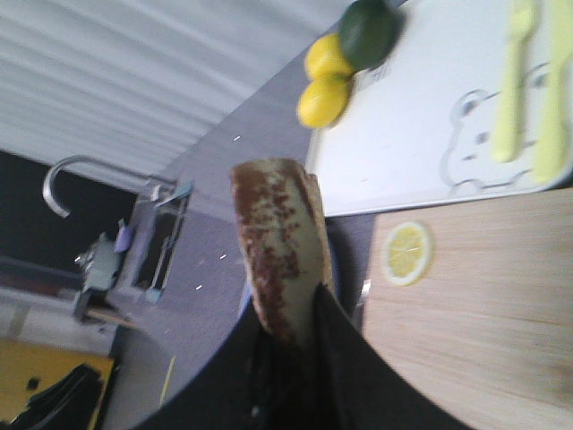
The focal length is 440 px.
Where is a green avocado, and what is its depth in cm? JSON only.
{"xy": [369, 27], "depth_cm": 51.5}
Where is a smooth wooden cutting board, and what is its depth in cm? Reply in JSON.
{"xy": [478, 335], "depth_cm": 30.1}
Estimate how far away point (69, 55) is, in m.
1.03
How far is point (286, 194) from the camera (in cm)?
10.4
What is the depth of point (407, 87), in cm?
49.2
